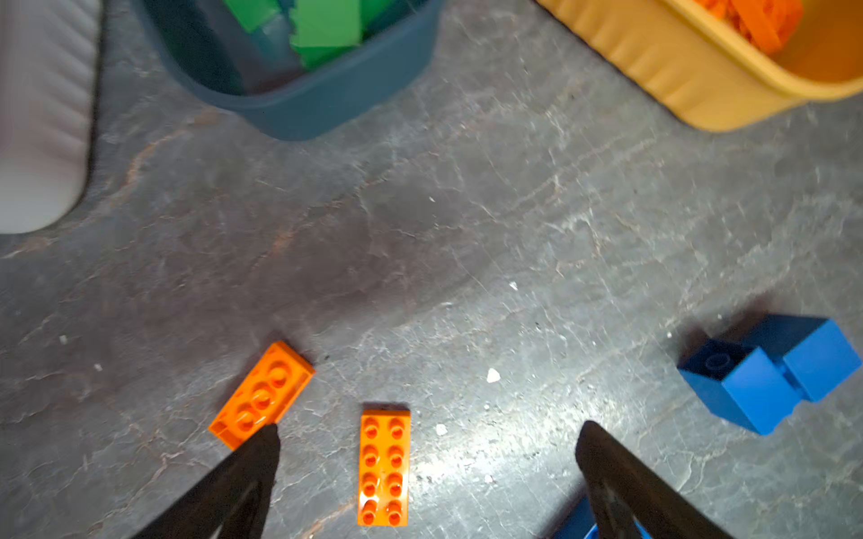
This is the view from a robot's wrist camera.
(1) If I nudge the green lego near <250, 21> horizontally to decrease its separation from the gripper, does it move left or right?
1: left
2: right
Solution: 2
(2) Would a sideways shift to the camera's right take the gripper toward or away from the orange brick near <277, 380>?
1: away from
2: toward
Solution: 1
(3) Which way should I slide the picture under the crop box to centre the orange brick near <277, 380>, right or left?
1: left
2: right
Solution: 2
